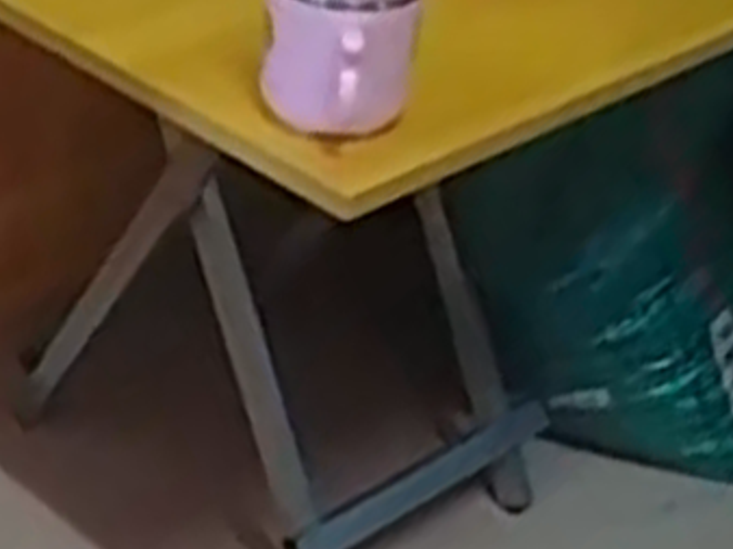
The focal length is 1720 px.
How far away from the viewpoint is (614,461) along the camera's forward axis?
54.71 inches

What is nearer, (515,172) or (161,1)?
(161,1)

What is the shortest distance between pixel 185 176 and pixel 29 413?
0.32m

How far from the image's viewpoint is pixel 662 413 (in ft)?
4.55

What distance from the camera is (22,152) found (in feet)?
4.47

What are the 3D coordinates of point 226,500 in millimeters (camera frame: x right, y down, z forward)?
(-103, 166, 1257)

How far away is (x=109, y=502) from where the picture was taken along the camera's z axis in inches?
52.81

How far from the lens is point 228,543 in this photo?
127.0 centimetres

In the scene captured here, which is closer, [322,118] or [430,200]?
[322,118]

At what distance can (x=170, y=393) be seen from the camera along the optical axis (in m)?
1.25

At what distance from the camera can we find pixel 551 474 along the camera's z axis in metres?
1.40

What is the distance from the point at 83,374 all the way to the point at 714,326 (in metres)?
0.51

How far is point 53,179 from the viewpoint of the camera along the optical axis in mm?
1368

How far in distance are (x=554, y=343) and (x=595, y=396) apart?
0.182 ft

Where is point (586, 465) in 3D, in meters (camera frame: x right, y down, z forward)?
(0.177, 0.154, 1.398)

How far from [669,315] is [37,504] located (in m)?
0.52

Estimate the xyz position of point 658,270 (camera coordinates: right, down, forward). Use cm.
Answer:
(23.0, -0.3, 138.2)

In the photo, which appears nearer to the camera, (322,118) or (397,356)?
(322,118)

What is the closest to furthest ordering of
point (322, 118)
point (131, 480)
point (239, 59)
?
point (322, 118), point (239, 59), point (131, 480)

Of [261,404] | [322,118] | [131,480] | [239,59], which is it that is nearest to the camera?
[322,118]

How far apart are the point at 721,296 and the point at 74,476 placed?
1.838 feet

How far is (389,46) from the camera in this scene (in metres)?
0.84

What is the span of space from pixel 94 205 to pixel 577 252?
1.263ft
